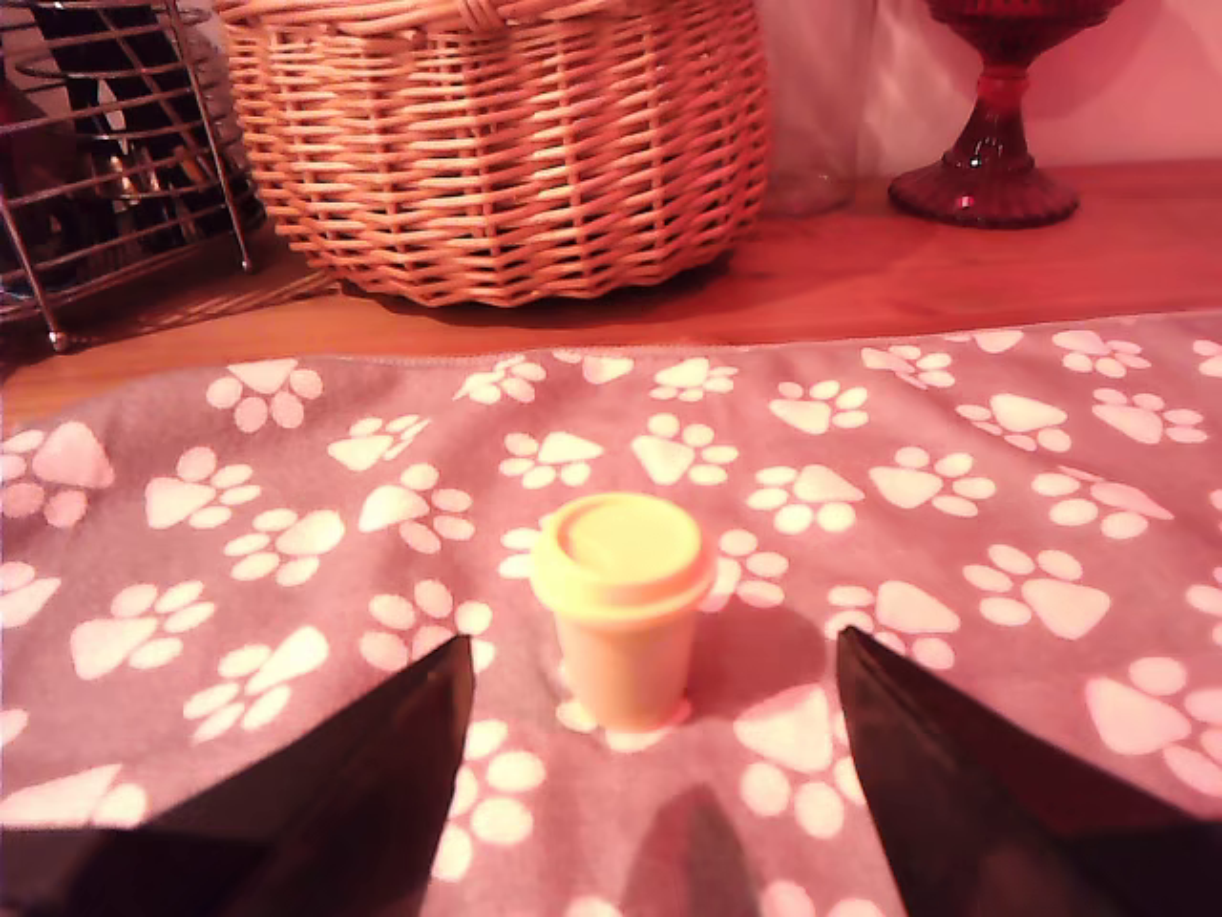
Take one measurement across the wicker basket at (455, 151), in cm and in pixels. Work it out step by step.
Actual size ≈ 20.6 cm
Opposite edges: (249, 152), (766, 152)
Apparent size = 766 - 249 = 517 px
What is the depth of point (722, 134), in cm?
32.8
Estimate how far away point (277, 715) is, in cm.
18.4
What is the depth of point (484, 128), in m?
0.294
